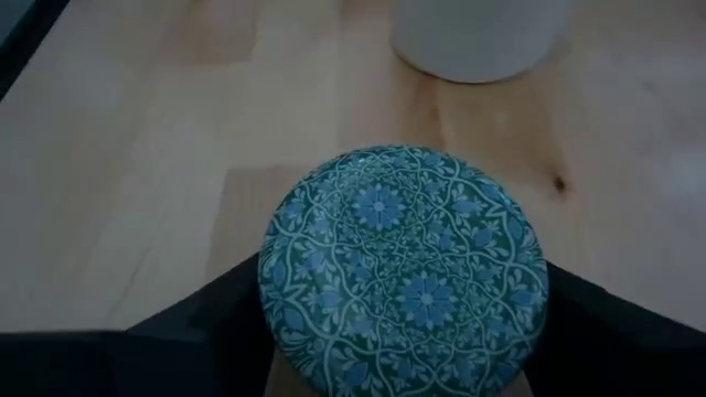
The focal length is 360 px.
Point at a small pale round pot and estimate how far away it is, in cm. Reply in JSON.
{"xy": [471, 40], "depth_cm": 15.3}
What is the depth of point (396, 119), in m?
0.144
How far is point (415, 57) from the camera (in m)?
0.158
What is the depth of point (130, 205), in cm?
13.4
